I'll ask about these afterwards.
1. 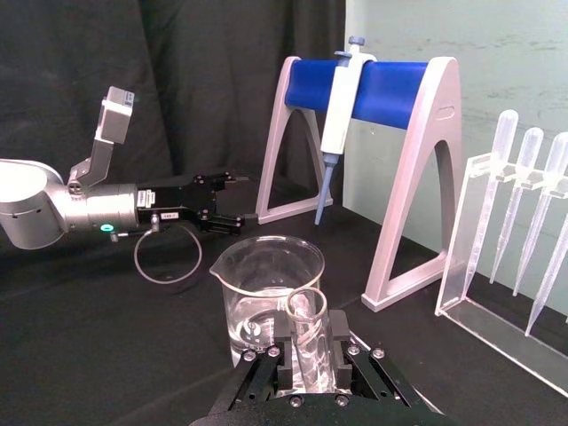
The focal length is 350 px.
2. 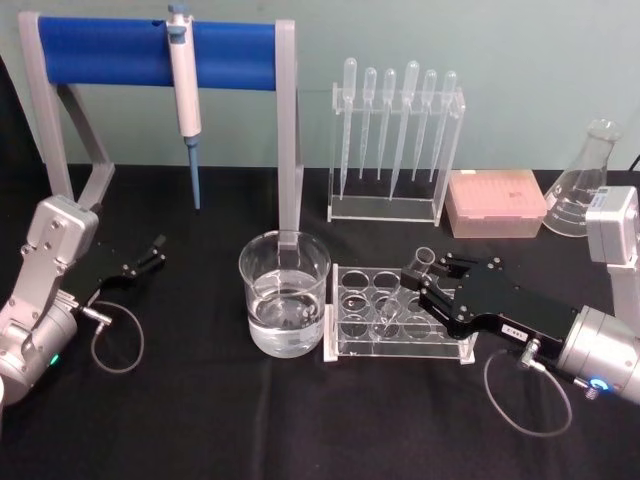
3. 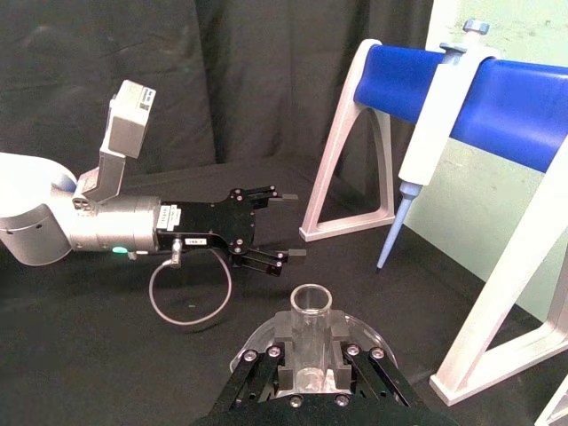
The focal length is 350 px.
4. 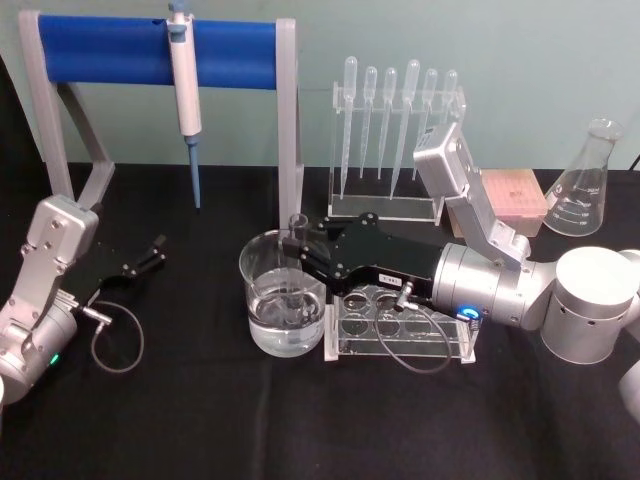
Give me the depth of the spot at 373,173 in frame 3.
About 92.8 centimeters.
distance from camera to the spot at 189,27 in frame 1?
77.3 centimeters, roughly.
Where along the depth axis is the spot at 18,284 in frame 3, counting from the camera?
Maybe 44.0 centimeters.
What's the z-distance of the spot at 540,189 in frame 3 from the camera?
The spot at 540,189 in frame 3 sits about 23.8 centimeters away.
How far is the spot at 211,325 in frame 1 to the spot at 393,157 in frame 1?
My estimate is 69.8 centimeters.
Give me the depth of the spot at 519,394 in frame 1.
About 31.3 centimeters from the camera.
